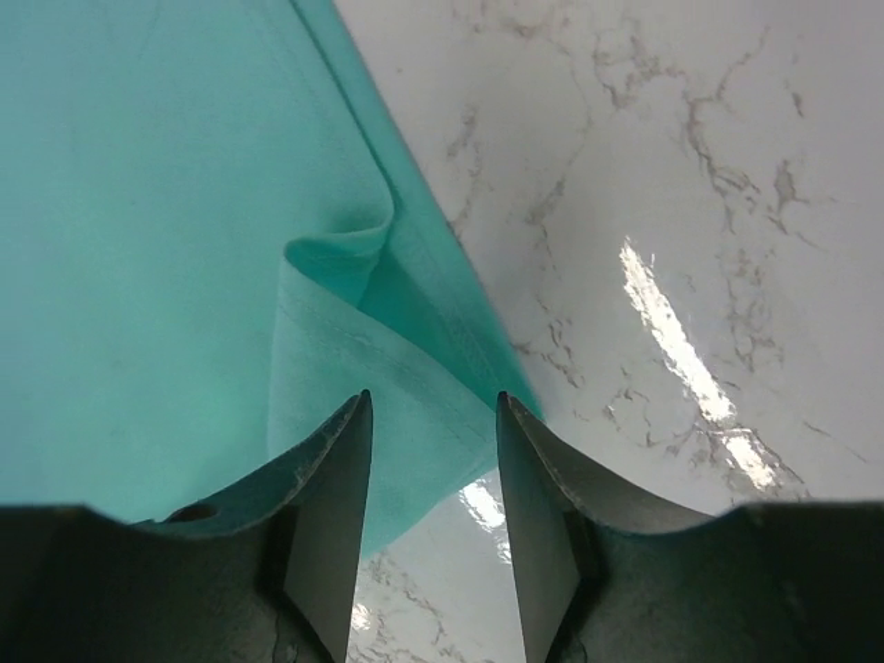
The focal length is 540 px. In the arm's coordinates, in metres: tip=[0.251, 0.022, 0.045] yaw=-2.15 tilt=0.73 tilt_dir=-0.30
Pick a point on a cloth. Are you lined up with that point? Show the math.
Cloth: pixel (231, 256)
Spot straight below the gripper: (456, 379)
Error right in the image ~ -0.083 m
Error up in the image ~ 0.040 m
Image right, in the arm's axes = (cos(yaw), sin(yaw)) = (cos(-2.15), sin(-2.15)) = (-0.547, -0.837)
Image up, in the arm's axes = (-sin(yaw), cos(yaw)) = (0.837, -0.547)
Move = error right * image right + error up * image up = -0.083 * (-0.547, -0.837) + 0.040 * (0.837, -0.547) = (0.079, 0.048) m
New position = tip + move = (0.251, 0.022) + (0.079, 0.048) = (0.330, 0.070) m
Distance to move = sqrt(0.079**2 + 0.048**2) = 0.092 m
Lined up (within 0.02 m)? 0.092 >= 0.02, so no
